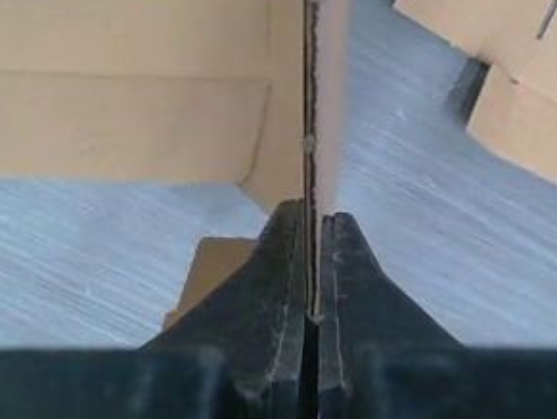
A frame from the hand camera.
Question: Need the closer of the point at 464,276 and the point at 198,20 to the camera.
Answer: point at 198,20

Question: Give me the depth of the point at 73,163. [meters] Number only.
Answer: 0.431

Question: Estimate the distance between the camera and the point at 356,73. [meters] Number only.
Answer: 0.448

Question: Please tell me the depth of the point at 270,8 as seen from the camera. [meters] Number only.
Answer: 0.396

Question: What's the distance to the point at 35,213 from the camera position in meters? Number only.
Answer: 0.440

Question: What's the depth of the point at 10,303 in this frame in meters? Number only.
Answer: 0.453

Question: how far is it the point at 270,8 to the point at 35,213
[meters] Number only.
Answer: 0.179

